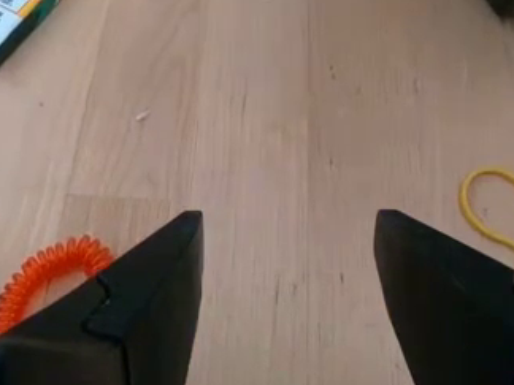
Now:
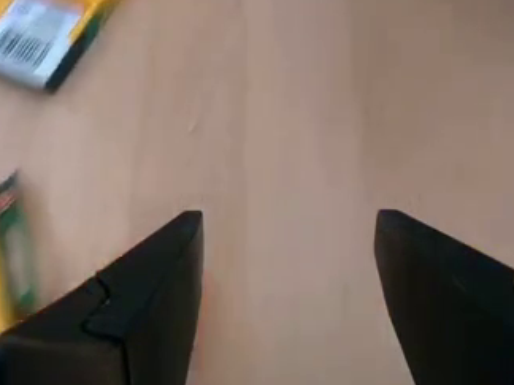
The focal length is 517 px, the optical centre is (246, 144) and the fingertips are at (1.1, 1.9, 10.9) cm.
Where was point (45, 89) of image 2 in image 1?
out of view
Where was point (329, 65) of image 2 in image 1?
[283, 74]
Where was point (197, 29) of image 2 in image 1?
[154, 21]
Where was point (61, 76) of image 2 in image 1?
[6, 52]
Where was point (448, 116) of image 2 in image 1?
[391, 136]
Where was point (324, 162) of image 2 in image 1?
[271, 169]
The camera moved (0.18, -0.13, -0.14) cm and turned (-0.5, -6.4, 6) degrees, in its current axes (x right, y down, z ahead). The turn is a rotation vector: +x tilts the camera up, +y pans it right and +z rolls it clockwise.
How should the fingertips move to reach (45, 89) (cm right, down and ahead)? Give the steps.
Same point in image 1: out of view, so can't triangulate
Depth: about 23.0 cm
Right of the camera = (x - centre x) * depth / focal length = (45 - 246) * 23.0 / 517 = -8.9 cm
Down from the camera = (y - centre y) * depth / focal length = (89 - 144) * 23.0 / 517 = -2.4 cm
From the fingertips = (right, down, depth) - fingertips = (-8.9, -2.4, 23.0) - (1.1, 1.9, 10.9) = (-10.0, -4.3, 12.1) cm
Would the fingertips close on that exact spot? no
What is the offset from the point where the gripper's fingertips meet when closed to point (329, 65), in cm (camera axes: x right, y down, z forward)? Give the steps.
Same point in image 1: (283, 74)
Lens distortion: small
With the camera's turn undone = (283, 74) rotated by (0.5, 6.4, -6) degrees = (334, 62)
Parallax in x = 334 - 329 = 5 px, too small to triangulate
Depth: about 22.6 cm
Right of the camera = (x - centre x) * depth / focal length = (329 - 246) * 22.6 / 517 = 3.6 cm
Down from the camera = (y - centre y) * depth / focal length = (65 - 144) * 22.6 / 517 = -3.5 cm
From the fingertips = (right, down, depth) - fingertips = (3.6, -3.5, 22.6) - (1.1, 1.9, 10.9) = (2.5, -5.4, 11.7) cm
Would the fingertips close on that exact spot? no
